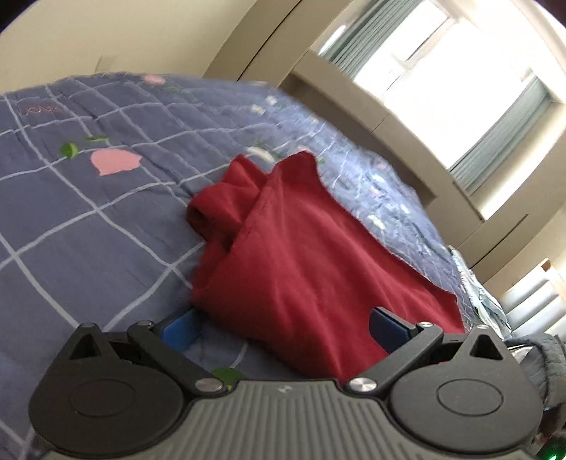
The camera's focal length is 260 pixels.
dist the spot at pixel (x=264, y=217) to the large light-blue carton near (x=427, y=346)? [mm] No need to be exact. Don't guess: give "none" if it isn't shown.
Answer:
none
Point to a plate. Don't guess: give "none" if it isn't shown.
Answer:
none
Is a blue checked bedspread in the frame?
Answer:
Yes.
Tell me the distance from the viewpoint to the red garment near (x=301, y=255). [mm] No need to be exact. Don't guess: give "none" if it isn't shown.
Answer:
About 229 mm.
